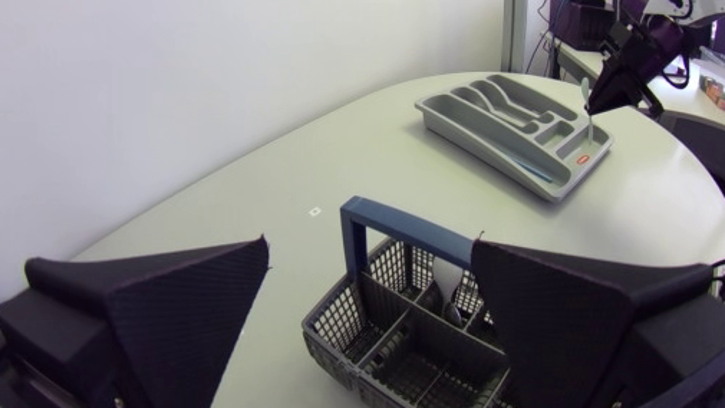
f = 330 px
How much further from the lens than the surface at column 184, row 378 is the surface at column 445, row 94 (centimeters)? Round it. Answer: roughly 61 cm
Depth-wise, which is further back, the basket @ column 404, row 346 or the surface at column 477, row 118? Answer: the surface at column 477, row 118
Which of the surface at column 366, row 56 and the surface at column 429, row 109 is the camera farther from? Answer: the surface at column 366, row 56
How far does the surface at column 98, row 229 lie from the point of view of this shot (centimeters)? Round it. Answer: roughly 52 cm
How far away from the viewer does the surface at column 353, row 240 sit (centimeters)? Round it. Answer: roughly 25 cm
